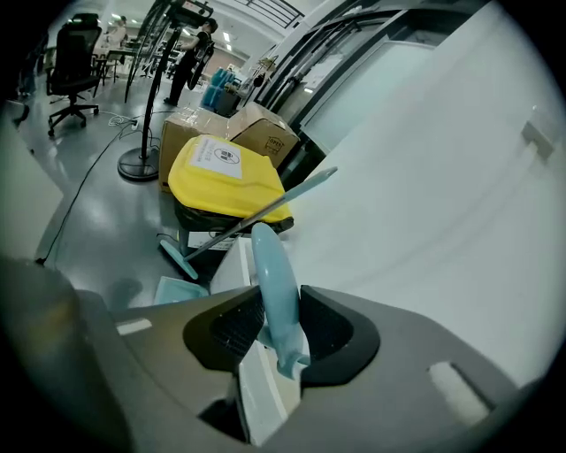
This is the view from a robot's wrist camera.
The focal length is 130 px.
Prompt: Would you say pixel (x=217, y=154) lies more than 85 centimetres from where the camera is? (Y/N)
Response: N

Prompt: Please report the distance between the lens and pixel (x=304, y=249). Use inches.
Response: about 15.6 inches

